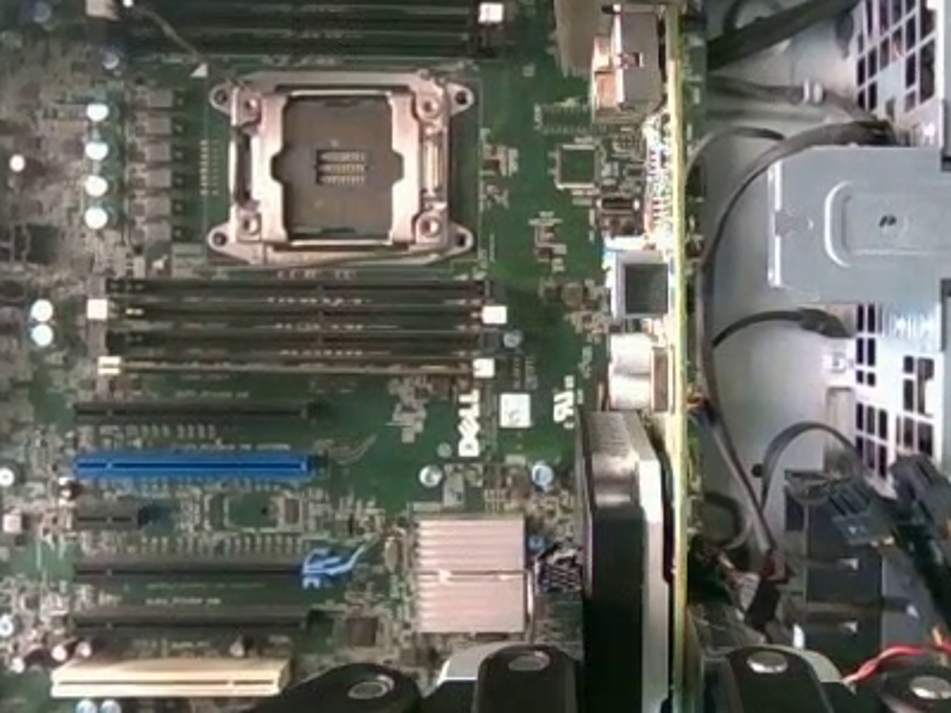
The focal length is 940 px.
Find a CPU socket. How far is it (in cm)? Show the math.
Pixel: (341, 155)
Edge pixels: (229, 168), (450, 168)
Size in the image = 450 - 229 = 221 px
Physical size ≈ 8.5 cm
Depth = focal length * physical size / size in the image = 940 * 8.5 / 221 = 36.2 cm
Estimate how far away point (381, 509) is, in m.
0.367
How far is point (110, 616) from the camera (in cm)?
35.8
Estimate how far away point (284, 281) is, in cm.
36.2
